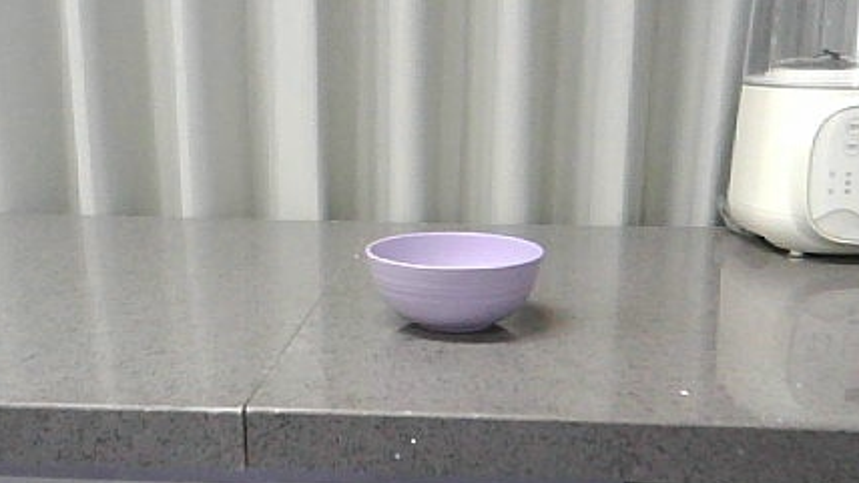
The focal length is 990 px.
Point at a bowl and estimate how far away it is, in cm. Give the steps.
Pixel: (448, 279)
Opposite edges: (376, 281), (532, 281)
Size in the image = 532 - 376 = 156 px
Physical size ≈ 11.1 cm
Distance from the camera = focal length × physical size / size in the image = 990 × 11.1 / 156 = 70.4 cm
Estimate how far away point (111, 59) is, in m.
1.171
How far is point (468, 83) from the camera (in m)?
1.158
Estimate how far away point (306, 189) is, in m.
1.182
